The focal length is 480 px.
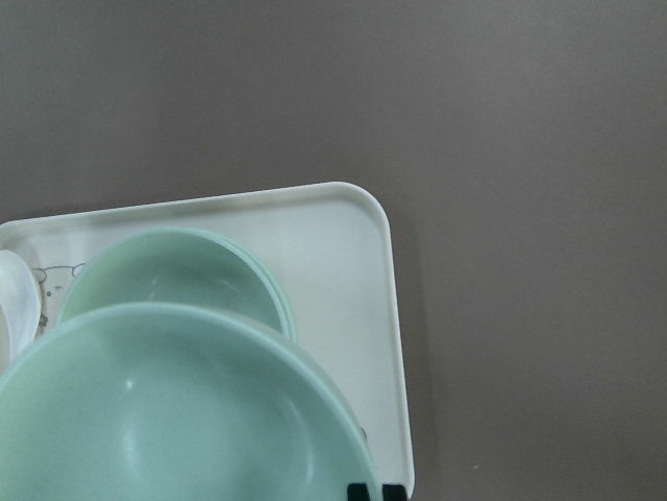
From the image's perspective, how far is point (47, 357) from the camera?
0.191m

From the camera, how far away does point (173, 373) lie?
0.205 metres

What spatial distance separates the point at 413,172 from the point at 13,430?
0.807 ft

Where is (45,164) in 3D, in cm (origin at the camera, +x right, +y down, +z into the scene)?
(-21.8, -6.4, 36.2)

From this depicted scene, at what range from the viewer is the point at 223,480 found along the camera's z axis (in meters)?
0.204

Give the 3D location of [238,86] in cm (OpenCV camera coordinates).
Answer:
(-6.7, -11.2, 33.2)

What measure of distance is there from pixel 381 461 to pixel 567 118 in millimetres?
246

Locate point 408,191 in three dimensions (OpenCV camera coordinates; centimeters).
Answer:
(4.7, -3.7, 31.1)

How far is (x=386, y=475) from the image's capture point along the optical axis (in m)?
0.314

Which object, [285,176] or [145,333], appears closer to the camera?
[145,333]

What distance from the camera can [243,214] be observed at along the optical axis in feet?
1.086

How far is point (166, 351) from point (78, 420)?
0.043m

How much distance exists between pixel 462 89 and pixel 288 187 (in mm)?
129

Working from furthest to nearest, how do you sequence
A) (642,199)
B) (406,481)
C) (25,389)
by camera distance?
(406,481) > (642,199) > (25,389)

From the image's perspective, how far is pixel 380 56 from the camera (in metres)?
0.314

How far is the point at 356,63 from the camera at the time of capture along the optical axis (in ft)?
1.040

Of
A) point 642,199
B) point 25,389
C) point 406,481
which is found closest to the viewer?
point 25,389

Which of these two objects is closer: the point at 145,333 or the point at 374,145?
the point at 145,333

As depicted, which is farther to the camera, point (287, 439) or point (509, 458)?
point (509, 458)

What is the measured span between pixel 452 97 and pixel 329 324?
166 millimetres

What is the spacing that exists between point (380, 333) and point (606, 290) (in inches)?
5.46

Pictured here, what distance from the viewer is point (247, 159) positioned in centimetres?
33.1

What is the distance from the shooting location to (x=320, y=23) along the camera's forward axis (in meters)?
0.321
